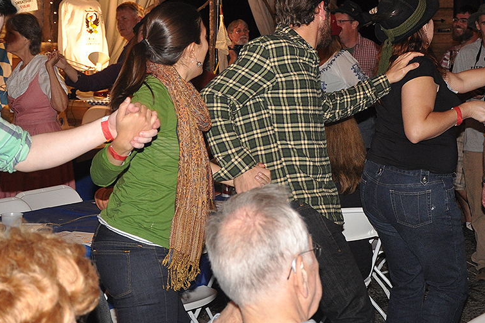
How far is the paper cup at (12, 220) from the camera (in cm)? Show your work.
Edge pixels: (1, 219), (22, 219)
True size ~ 9.3 cm
Size in pixels = 22 - 1 = 21 px
Focal length ~ 670 px
Distance = focal length * true size / size in pixels = 670 * 9.3 / 21 = 296.7 cm
